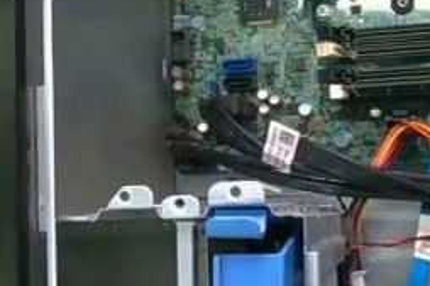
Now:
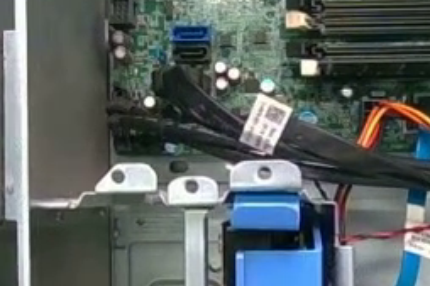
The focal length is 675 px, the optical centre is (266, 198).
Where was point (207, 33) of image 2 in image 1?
[252, 64]
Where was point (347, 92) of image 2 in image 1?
[376, 112]
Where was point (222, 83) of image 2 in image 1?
[265, 108]
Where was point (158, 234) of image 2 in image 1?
hidden
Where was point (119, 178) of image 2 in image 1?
[125, 197]
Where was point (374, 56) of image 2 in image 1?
[399, 79]
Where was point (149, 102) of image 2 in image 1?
[203, 127]
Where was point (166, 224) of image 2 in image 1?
hidden
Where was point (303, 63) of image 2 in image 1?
[332, 88]
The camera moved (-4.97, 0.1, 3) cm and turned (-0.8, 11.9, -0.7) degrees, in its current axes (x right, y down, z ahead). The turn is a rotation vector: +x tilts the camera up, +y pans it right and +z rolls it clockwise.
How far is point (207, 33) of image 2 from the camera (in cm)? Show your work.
In image 1: (252, 64)
Lens distortion: small
Without the rotation = (252, 64) rotated by (0.8, -11.9, 0.7) degrees = (111, 49)
Parallax in x = 111 - 207 = -96 px
Pixels from centre = 111 - 266 = -155 px
Depth = (focal length * move right - pixels from centre * move ahead) / parallax = (675 * (-4.97) - (-155) * 3) / (-96) = (-3354.75 - (-465)) / (-96) = -2889.75 / (-96) = 30.1 cm
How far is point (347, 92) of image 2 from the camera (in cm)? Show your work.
In image 1: (376, 112)
Lens distortion: small
Without the rotation = (376, 112) rotated by (0.8, -11.9, 0.7) degrees = (236, 104)
Parallax in x = 236 - 347 = -111 px
Pixels from centre = 236 - 266 = -30 px
Depth = (focal length * move right - pixels from centre * move ahead) / parallax = (675 * (-4.97) - (-30) * 3) / (-111) = (-3354.75 - (-90)) / (-111) = -3264.75 / (-111) = 29.4 cm
